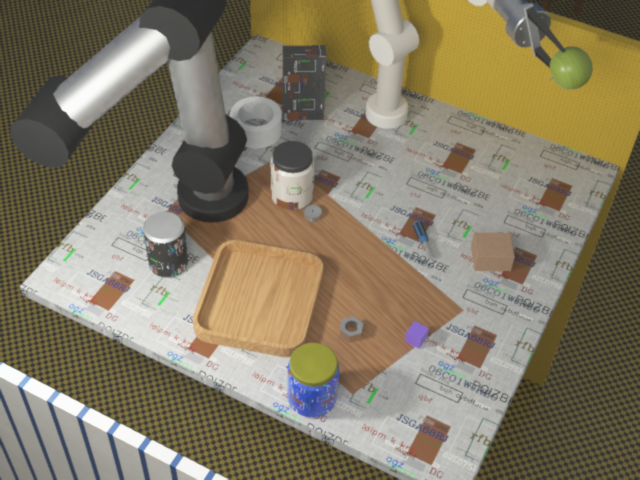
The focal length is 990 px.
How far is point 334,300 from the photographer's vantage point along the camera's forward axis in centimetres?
181.8

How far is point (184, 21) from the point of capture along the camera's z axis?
1.58 meters

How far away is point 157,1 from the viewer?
1.59m

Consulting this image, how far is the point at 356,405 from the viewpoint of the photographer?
5.500ft

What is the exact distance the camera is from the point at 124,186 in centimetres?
198.9

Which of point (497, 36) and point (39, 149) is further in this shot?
point (497, 36)

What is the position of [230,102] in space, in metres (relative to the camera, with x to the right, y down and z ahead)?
(-0.196, -0.301, 2.161)

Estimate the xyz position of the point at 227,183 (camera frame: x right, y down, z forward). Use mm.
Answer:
(-179, -109, 1909)

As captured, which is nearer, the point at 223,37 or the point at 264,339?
the point at 264,339

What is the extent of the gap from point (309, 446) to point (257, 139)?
0.92 metres

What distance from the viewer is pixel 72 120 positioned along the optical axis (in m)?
1.65

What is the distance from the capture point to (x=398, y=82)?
205.0 centimetres

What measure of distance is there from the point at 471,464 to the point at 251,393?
1.265ft

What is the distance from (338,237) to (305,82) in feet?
1.16

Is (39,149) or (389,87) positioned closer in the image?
(39,149)

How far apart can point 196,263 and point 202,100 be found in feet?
1.05

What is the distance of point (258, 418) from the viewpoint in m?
2.62
